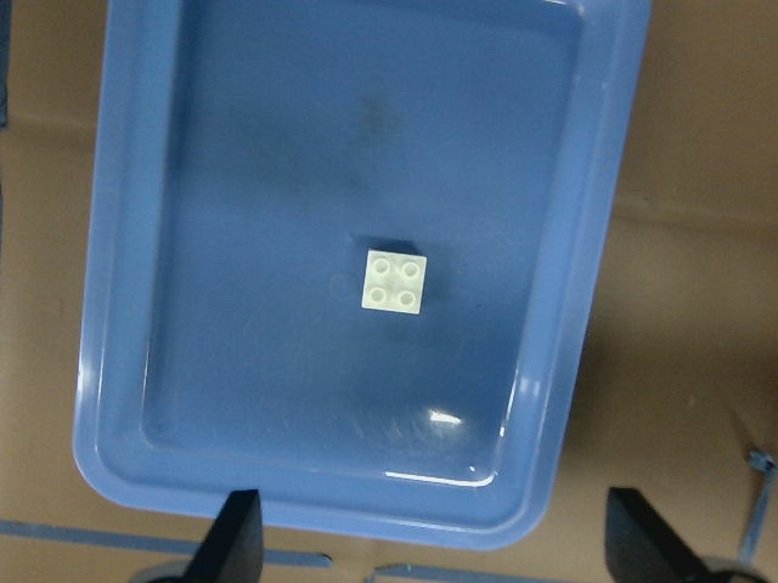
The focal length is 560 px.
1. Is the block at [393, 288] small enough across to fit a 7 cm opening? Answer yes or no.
Yes
